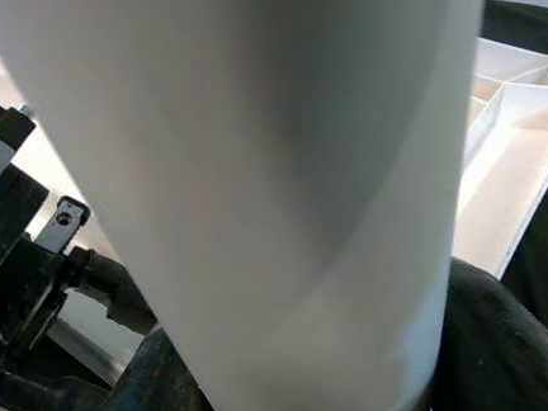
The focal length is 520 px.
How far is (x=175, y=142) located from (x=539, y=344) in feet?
0.158

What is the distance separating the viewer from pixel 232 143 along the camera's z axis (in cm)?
4.7

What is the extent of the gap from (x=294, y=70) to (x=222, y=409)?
0.138 feet

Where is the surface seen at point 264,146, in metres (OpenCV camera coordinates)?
(-0.001, -0.005, 0.048)

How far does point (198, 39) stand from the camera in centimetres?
4.1

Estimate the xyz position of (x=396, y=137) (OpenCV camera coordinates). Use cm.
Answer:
(1.2, -0.7, 5.1)

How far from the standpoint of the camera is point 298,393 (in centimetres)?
5.7

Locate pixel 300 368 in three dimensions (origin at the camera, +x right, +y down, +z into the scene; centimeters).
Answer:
(0.3, 1.8, 5.5)

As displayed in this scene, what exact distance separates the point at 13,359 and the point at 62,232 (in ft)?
0.139

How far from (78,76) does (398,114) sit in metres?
0.029

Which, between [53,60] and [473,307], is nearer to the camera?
[53,60]

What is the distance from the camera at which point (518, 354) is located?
5.9 cm

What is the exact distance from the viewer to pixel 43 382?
167mm

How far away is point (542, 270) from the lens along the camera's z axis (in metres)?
0.287

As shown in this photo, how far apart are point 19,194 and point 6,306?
0.134ft

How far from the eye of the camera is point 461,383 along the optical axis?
61 mm

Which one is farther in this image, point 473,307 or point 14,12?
point 473,307

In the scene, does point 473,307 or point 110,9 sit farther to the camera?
point 473,307

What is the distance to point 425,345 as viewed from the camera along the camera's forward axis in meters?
0.061

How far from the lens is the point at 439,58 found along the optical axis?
0.159ft

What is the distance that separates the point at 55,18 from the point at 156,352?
4.1 centimetres
